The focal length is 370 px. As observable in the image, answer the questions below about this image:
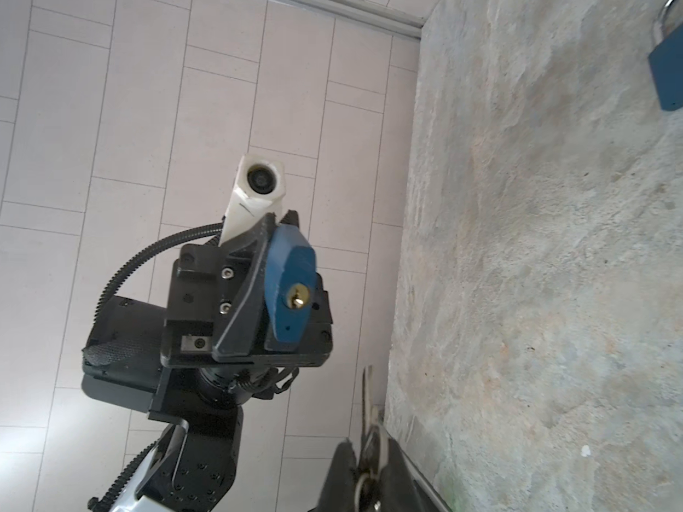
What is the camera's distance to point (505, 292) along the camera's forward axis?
14.39 inches

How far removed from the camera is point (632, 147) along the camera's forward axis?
24.8 cm

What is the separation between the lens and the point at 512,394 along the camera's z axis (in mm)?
337

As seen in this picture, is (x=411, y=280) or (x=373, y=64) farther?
(x=373, y=64)

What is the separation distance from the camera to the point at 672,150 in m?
0.22

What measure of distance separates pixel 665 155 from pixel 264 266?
259 mm

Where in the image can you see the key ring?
(364, 484)

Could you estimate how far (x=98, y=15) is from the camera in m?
0.66

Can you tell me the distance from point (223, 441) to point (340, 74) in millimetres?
659

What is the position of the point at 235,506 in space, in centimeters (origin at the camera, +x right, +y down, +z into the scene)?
(-18.5, 41.6, 66.9)

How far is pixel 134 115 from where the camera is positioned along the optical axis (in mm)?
669

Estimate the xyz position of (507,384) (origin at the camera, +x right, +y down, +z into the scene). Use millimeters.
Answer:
(161, 116, 347)

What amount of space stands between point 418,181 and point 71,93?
24.01 inches

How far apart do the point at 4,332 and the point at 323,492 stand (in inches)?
30.23

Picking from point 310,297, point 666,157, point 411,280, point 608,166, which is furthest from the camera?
point 411,280

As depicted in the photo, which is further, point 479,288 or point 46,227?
point 46,227

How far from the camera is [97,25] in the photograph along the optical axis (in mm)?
659

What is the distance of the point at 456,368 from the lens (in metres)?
0.44
